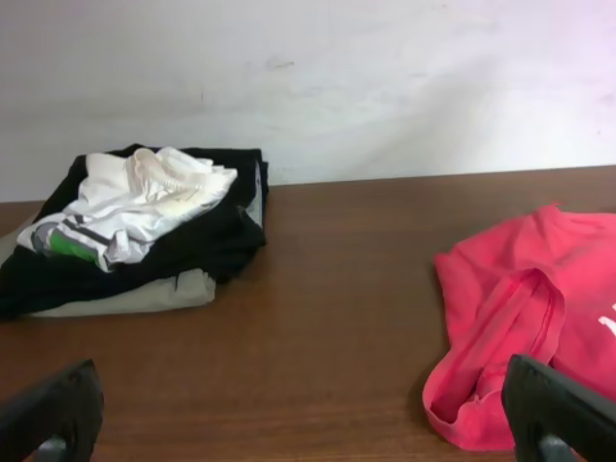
the T-shirt at (x=588, y=335) distance from viewpoint ... 313 millimetres
direct distance the T-shirt at (x=588, y=335)–the spot at (x=431, y=362) ... 120 millimetres
camera range to the spot at (x=250, y=90) ... 568 millimetres
Distance (the spot at (x=297, y=28), the spot at (x=526, y=152)) ... 372 millimetres
the spot at (x=159, y=134)–the spot at (x=168, y=18) distance ... 153 millimetres
distant one of the spot at (x=386, y=60), the spot at (x=431, y=362) ... The spot at (x=386, y=60)
the spot at (x=168, y=18) z-depth ... 525 millimetres
